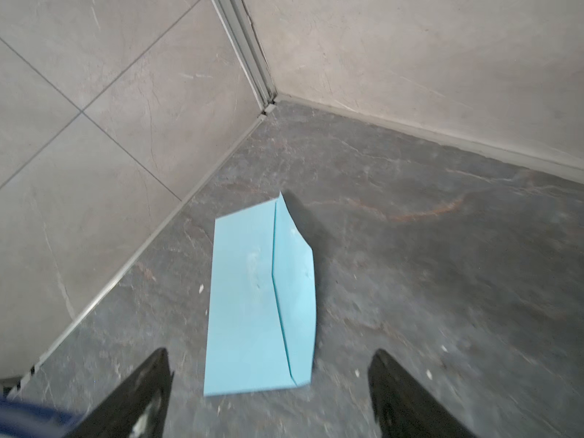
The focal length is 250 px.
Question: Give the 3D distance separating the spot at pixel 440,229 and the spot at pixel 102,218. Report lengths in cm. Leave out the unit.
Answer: 51.7

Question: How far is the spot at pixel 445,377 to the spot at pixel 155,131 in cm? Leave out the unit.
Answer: 50.0

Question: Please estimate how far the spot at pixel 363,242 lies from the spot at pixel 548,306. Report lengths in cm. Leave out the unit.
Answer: 15.0

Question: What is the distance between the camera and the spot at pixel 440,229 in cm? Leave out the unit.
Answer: 27.2

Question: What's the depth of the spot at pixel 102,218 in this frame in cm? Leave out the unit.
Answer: 41.4

